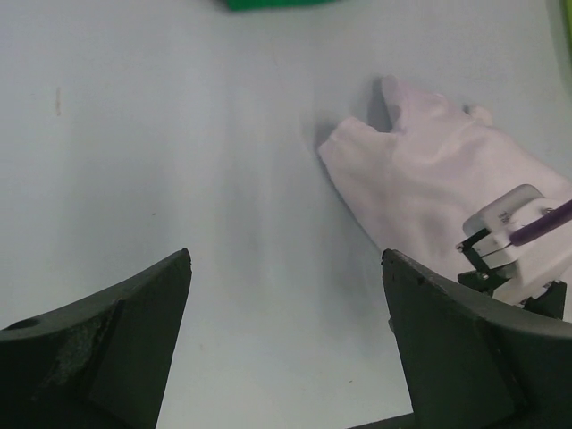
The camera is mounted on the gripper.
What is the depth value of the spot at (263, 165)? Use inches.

Roughly 13.6 in

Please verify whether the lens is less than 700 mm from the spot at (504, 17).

Yes

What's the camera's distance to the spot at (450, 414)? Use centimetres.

Roughly 8.9 cm

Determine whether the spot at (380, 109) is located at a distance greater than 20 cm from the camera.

Yes

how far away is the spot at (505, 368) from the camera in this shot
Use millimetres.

Roughly 66 mm

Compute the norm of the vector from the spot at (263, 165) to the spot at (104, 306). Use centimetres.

Roughly 26.8 cm

